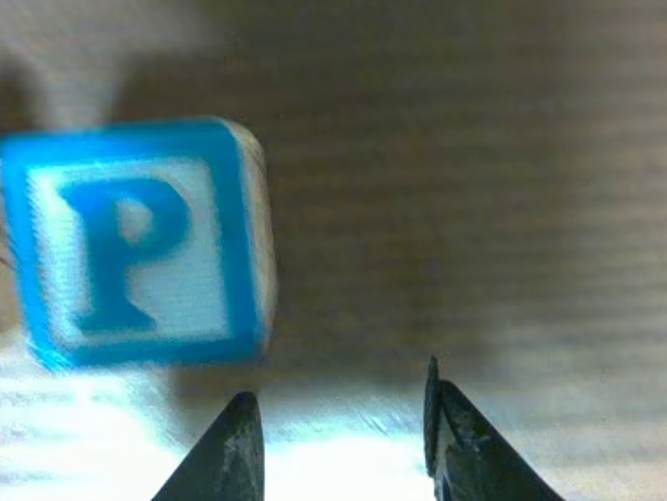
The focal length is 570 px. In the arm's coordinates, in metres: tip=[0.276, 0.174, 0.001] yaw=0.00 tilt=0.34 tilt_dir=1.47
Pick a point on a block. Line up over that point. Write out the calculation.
Block: pixel (134, 198)
Spot straight below the gripper: (328, 410)
Gap right in the image ~ -0.025 m
Gap up in the image ~ 0.040 m
Image right, in the arm's axes = (cos(yaw), sin(yaw)) = (cos(0.00), sin(0.00)) = (1.000, 0.000)
Image up, in the arm's axes = (-sin(yaw), cos(yaw)) = (0.000, 1.000)
Move = gap right * image right + gap up * image up = -0.025 * (1.000, 0.000) + 0.040 * (0.000, 1.000) = (-0.025, 0.040) m
New position = tip + move = (0.276, 0.174) + (-0.025, 0.040) = (0.251, 0.214) m
Distance to move = sqrt((-0.025)**2 + 0.040**2) = 0.047 m
Already lined up (within 0.02 m)? 0.047 >= 0.02, so no
